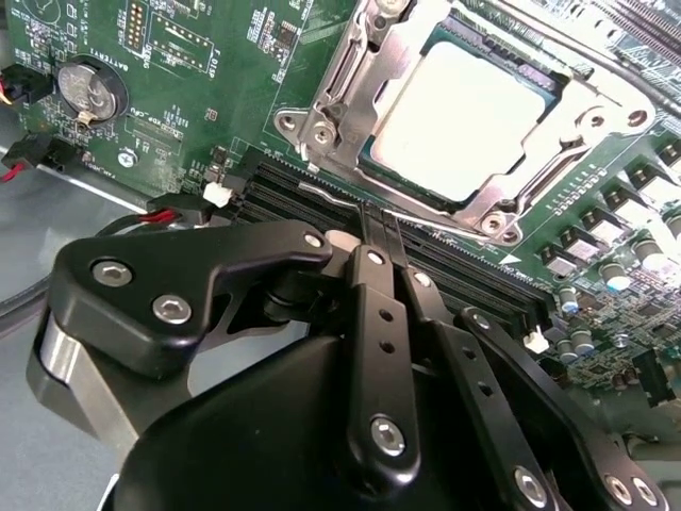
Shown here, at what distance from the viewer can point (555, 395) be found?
0.097 meters

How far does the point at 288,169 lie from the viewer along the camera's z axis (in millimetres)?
155

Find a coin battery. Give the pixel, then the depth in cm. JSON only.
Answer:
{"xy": [84, 89], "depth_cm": 14.2}

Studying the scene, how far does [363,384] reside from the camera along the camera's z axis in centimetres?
7.1

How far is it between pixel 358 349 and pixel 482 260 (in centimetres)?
11.0

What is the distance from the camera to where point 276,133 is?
0.149 meters

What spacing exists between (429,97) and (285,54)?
46 millimetres

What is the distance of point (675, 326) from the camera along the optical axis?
0.182m

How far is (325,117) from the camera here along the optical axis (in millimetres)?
136

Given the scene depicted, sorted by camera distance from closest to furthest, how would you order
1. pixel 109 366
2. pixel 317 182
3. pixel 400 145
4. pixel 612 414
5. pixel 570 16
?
pixel 109 366, pixel 570 16, pixel 400 145, pixel 317 182, pixel 612 414

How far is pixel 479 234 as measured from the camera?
161 mm

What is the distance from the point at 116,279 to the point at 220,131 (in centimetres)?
9.2

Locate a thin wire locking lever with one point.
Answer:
(426, 223)

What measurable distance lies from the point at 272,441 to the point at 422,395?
0.116ft

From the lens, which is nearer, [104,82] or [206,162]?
[104,82]

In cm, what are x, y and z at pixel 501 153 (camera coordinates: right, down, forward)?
(5.1, -3.2, 13.3)

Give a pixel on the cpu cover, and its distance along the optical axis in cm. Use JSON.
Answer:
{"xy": [341, 101], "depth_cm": 13.1}

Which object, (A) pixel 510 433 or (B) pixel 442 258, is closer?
(A) pixel 510 433

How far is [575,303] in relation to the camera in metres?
0.171

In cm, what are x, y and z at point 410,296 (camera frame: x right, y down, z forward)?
(2.0, 1.2, 11.7)
